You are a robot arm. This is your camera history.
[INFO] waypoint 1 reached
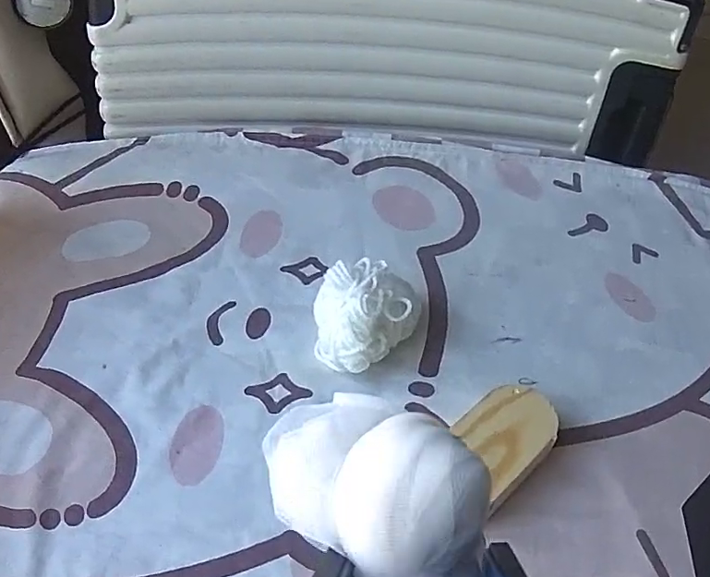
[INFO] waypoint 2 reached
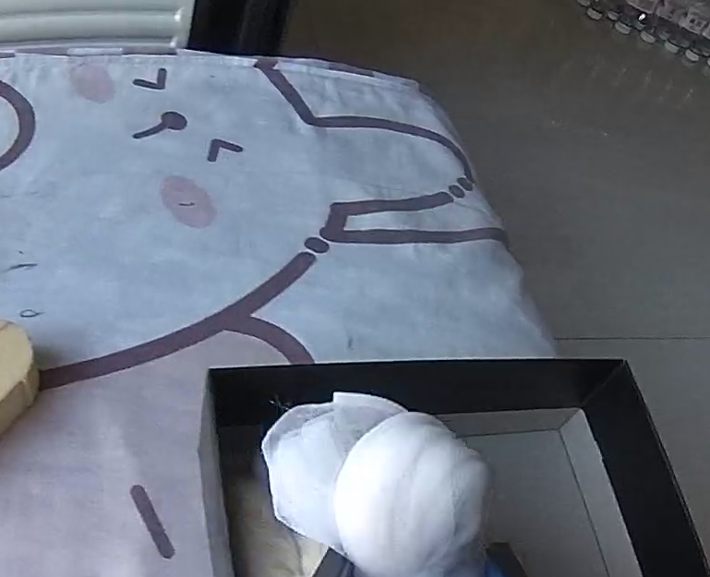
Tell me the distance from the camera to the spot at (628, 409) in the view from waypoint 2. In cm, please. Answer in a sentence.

Along the camera's viewing axis, the spot at (628, 409) in the view from waypoint 2 is 30.7 centimetres out.

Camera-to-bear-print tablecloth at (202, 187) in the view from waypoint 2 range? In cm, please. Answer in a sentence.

The range from the camera to the bear-print tablecloth at (202, 187) in the view from waypoint 2 is 41.4 centimetres.

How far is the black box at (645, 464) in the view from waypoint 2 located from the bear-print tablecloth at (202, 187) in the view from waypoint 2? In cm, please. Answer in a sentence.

The black box at (645, 464) in the view from waypoint 2 and the bear-print tablecloth at (202, 187) in the view from waypoint 2 sit about 29.6 centimetres from each other.

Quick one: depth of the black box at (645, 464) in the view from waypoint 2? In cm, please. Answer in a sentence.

The camera is separated from the black box at (645, 464) in the view from waypoint 2 by 29.2 centimetres.

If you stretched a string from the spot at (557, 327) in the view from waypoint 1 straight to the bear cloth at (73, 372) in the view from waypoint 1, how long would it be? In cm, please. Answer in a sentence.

The segment joining the spot at (557, 327) in the view from waypoint 1 and the bear cloth at (73, 372) in the view from waypoint 1 has a length of 30.7 centimetres.

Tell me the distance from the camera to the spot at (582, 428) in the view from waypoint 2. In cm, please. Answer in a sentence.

Measured from the camera, the spot at (582, 428) in the view from waypoint 2 is 34.1 centimetres away.

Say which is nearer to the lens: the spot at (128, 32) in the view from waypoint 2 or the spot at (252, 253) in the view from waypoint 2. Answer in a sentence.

Of the spot at (128, 32) in the view from waypoint 2 and the spot at (252, 253) in the view from waypoint 2, the lower depth value goes to the spot at (252, 253) in the view from waypoint 2.

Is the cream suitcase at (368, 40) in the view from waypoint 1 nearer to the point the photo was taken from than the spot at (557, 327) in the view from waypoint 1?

no

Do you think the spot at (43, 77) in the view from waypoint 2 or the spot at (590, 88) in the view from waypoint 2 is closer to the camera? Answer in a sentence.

Of the spot at (43, 77) in the view from waypoint 2 and the spot at (590, 88) in the view from waypoint 2, the lower depth value goes to the spot at (43, 77) in the view from waypoint 2.

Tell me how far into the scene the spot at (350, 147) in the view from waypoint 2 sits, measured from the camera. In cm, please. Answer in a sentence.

In camera coordinates, the spot at (350, 147) in the view from waypoint 2 has a depth of 47.3 centimetres.

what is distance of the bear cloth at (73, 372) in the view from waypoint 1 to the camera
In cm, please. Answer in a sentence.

The depth of the bear cloth at (73, 372) in the view from waypoint 1 is 39.4 centimetres.

